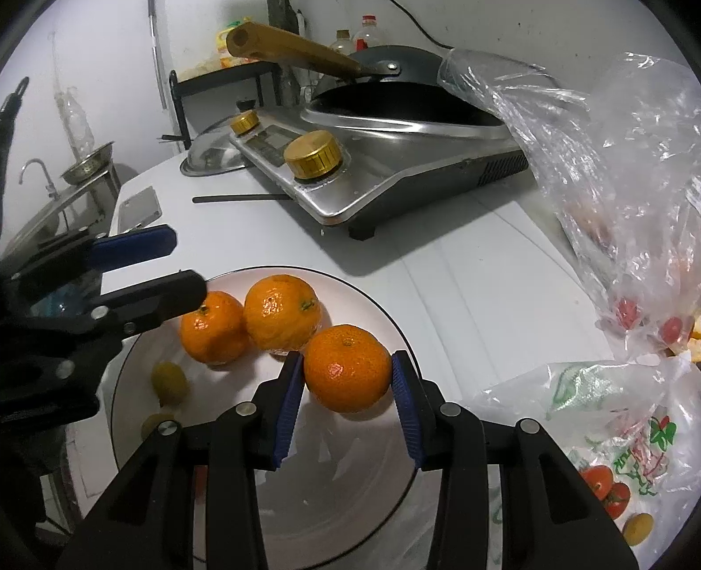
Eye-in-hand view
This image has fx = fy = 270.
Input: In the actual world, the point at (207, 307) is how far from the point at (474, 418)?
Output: 136 mm
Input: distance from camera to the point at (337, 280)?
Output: 162 mm
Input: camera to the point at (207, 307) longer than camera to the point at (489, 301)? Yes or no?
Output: no
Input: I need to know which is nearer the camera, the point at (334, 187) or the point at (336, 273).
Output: the point at (334, 187)
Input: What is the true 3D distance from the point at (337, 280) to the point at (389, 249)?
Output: 86 mm
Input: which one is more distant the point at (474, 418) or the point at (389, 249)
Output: the point at (389, 249)
